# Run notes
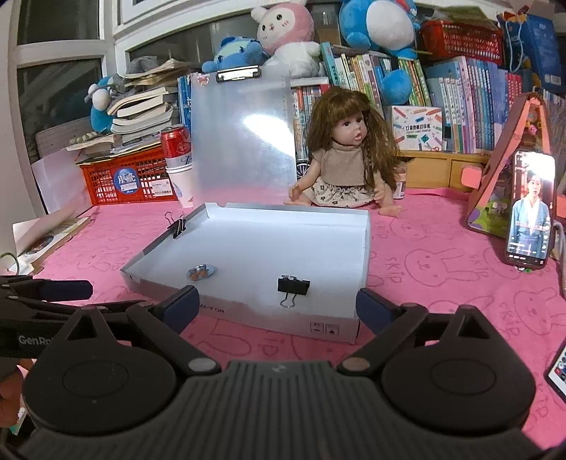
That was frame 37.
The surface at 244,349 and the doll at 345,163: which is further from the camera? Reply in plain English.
Of the surface at 244,349 and the doll at 345,163, the one farther from the camera is the doll at 345,163.

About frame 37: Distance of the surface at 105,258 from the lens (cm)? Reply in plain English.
The distance between the lens and the surface at 105,258 is 39.9 centimetres.

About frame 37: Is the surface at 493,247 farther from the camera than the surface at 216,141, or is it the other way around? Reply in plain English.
Of the surface at 493,247 and the surface at 216,141, the more distant from the viewpoint is the surface at 216,141.

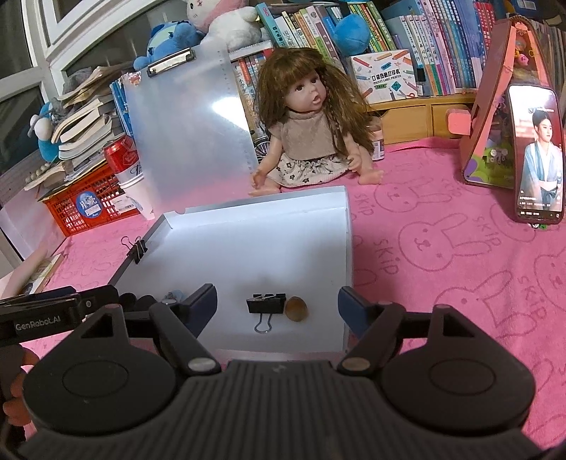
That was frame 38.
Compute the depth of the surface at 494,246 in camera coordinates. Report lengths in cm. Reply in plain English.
The camera is separated from the surface at 494,246 by 21.6 centimetres.

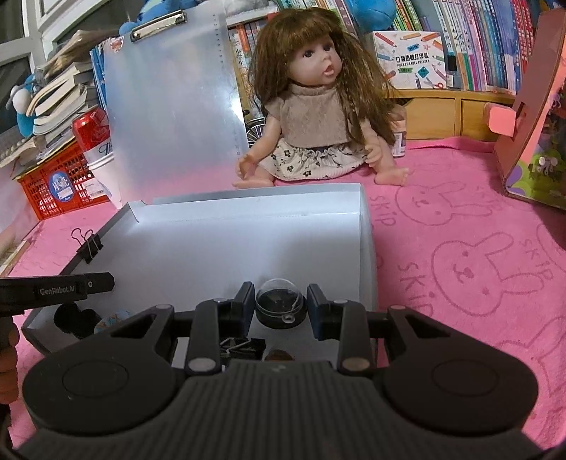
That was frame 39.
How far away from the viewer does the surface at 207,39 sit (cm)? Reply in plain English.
From the viewpoint of this photo, the surface at 207,39 is 31.7 centimetres away.

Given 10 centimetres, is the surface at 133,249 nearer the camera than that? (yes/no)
no

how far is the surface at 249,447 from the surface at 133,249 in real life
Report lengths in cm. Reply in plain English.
Straight-line distance, the surface at 133,249 to the surface at 249,447: 29.3 centimetres.

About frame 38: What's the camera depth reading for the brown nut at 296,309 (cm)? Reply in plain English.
The depth of the brown nut at 296,309 is 22.1 centimetres.

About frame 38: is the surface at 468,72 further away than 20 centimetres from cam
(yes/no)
yes

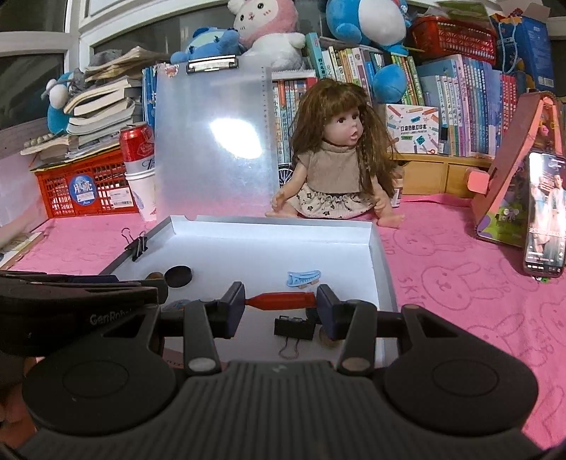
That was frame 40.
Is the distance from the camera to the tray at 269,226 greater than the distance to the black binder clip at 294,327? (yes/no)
yes

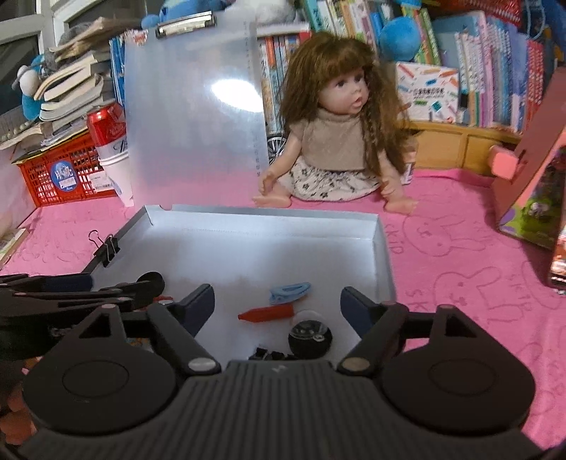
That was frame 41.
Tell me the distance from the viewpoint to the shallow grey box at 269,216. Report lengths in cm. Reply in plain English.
Seen from the camera, the shallow grey box at 269,216 lies at a depth of 29.4 centimetres.

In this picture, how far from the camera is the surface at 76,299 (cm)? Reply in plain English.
As far as I can tell, the surface at 76,299 is 10.0 centimetres from the camera.

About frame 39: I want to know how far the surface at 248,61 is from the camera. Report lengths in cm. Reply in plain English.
Along the camera's viewing axis, the surface at 248,61 is 34.3 centimetres out.

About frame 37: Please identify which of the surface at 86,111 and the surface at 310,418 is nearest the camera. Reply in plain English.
Between the surface at 86,111 and the surface at 310,418, the one that comes first in depth is the surface at 310,418.

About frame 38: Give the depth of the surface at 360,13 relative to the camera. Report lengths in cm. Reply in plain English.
Seen from the camera, the surface at 360,13 lies at a depth of 36.6 centimetres.

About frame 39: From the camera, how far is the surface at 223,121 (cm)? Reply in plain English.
Along the camera's viewing axis, the surface at 223,121 is 35.4 centimetres out.

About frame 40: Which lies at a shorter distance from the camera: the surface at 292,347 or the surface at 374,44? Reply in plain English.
Checking the surface at 292,347 against the surface at 374,44, the one with less depth is the surface at 292,347.

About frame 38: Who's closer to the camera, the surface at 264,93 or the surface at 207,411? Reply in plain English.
Between the surface at 264,93 and the surface at 207,411, the one that comes first in depth is the surface at 207,411.

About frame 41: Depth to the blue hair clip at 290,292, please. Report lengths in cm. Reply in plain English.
The z-distance from the camera to the blue hair clip at 290,292 is 21.9 centimetres.

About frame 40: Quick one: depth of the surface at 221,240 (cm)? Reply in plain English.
The surface at 221,240 is at a depth of 36.7 centimetres.

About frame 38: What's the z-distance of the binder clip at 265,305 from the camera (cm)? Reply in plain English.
Relative to the camera, the binder clip at 265,305 sits at a depth of 23.5 centimetres.

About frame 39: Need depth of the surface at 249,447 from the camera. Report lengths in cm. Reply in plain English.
The range from the camera to the surface at 249,447 is 3.3 centimetres.

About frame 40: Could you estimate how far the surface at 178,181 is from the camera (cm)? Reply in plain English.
Along the camera's viewing axis, the surface at 178,181 is 44.5 centimetres out.

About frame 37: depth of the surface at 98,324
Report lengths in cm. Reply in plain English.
As far as I can tell, the surface at 98,324 is 6.5 centimetres from the camera.

